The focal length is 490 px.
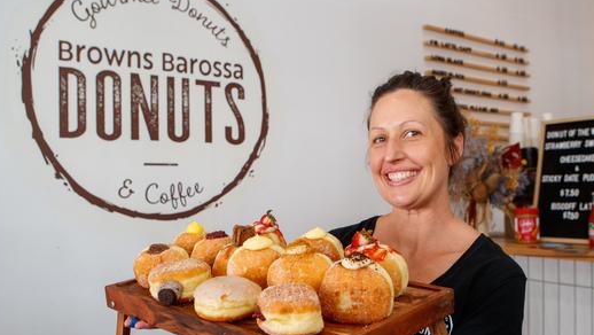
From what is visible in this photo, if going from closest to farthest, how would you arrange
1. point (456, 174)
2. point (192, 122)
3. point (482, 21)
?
point (192, 122)
point (456, 174)
point (482, 21)

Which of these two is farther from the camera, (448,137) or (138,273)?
(448,137)

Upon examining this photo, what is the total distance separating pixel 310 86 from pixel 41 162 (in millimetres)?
1218

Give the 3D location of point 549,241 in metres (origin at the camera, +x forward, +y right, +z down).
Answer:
(2.50, 1.27, 0.37)

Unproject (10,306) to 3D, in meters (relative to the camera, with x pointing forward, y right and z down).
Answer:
(1.57, -0.93, 0.45)

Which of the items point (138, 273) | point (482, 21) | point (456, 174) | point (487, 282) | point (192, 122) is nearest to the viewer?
point (138, 273)

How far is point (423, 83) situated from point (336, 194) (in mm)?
1183

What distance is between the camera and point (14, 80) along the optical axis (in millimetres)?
1609

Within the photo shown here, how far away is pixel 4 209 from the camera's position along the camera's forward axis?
1573 mm

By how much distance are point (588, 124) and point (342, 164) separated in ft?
4.11

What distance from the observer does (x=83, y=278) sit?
1.72 metres

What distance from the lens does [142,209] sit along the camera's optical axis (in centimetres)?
185

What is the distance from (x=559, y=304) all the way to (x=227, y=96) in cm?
181

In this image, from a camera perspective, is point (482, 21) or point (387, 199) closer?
point (387, 199)

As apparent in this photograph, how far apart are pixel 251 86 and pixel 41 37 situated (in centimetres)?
83

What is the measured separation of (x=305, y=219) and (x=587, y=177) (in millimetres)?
1414

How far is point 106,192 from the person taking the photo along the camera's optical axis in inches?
70.0

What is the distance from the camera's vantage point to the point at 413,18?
2.78 metres

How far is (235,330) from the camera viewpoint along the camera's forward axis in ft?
2.03

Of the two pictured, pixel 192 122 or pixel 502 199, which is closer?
pixel 192 122

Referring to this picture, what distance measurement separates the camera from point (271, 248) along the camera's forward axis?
0.80 metres

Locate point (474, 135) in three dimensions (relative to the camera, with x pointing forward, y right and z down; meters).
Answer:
(2.61, 0.93, -0.16)

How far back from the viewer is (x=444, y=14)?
294 centimetres
